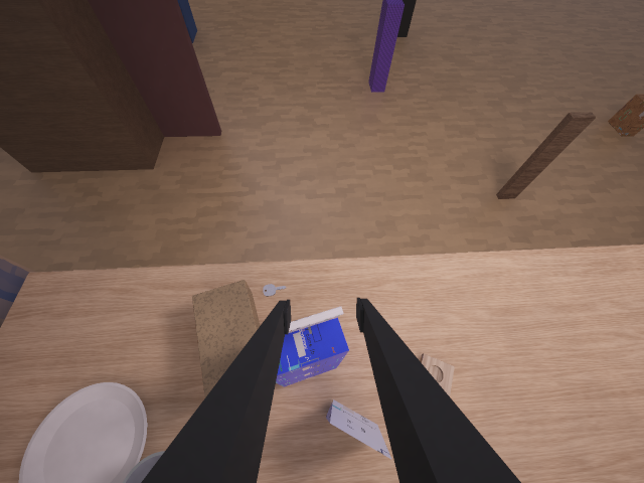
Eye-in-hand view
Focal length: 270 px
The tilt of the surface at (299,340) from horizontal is 0 deg.
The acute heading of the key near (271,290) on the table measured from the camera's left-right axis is 11 deg.
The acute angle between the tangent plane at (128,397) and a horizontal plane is 26 deg.
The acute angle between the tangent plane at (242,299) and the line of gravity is 90 deg.
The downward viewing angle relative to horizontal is 60 deg.
